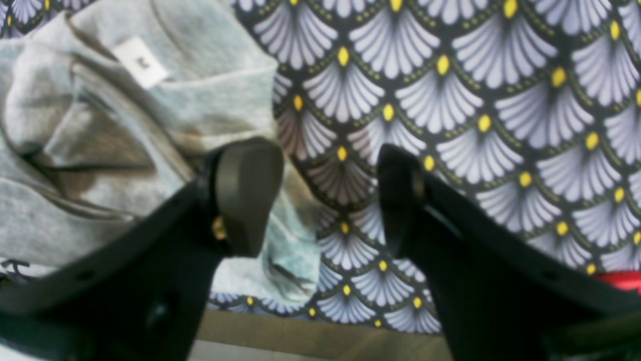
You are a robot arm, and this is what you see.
Estimate the camera's range to point x=224, y=115.
A) 8 cm
B) 31 cm
C) 13 cm
D) 20 cm

C) 13 cm

Estimate the camera's range to point x=380, y=43.
A) 5 cm
B) 11 cm

B) 11 cm

Find the real distance, not the image one, between point x=340, y=36 and point x=623, y=259.
A) 5 cm
B) 9 cm
C) 17 cm

C) 17 cm

Looking at this photo, is point x=623, y=259 or point x=418, y=29 farther from where the picture was taken?
A) point x=623, y=259
B) point x=418, y=29

A) point x=623, y=259

What's the range from the camera to point x=340, y=36?
A) 6 cm
B) 11 cm
C) 3 cm

B) 11 cm

What is the depth value of point x=83, y=30?
A) 7 cm
B) 12 cm

B) 12 cm

